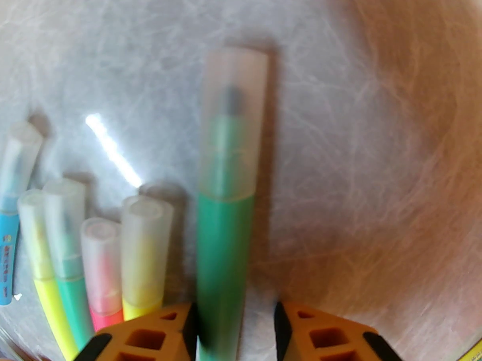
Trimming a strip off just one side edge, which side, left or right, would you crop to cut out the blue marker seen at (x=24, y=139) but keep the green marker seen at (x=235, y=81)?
left
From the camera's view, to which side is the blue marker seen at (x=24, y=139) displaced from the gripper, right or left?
left
